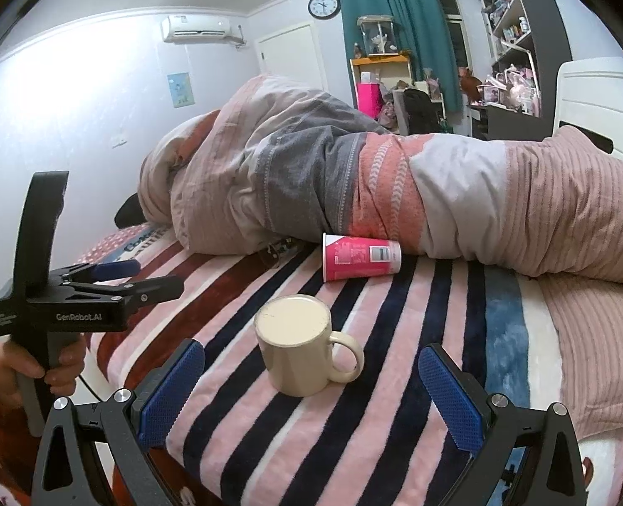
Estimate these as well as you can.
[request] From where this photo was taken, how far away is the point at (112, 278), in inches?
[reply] 8.2
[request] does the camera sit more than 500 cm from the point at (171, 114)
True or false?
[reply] false
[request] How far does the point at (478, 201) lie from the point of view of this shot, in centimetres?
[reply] 29.3
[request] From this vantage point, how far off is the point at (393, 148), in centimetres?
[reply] 40.4
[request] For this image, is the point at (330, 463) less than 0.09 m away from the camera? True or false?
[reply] false
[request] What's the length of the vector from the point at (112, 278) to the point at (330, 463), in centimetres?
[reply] 29.1
